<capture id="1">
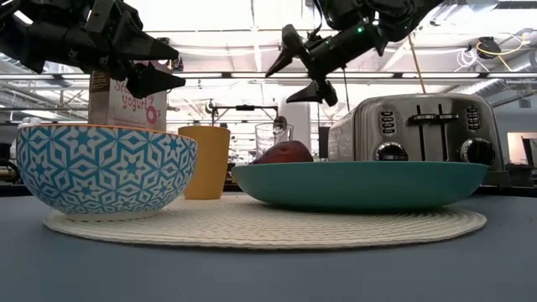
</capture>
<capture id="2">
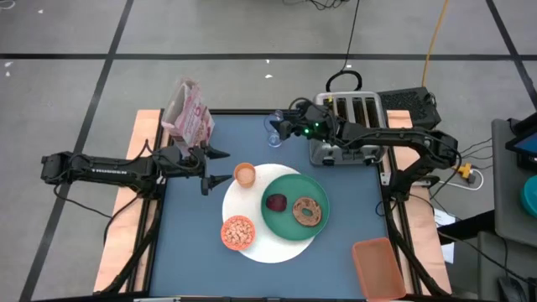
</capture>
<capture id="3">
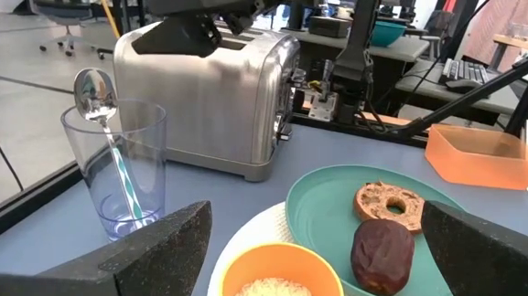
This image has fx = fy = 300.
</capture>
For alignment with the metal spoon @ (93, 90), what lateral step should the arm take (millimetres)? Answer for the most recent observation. Left: 192 millimeters
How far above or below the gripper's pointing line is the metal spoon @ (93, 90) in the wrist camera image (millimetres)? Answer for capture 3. Up: 29 millimeters
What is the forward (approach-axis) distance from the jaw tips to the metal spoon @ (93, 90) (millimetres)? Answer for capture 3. 181 millimeters
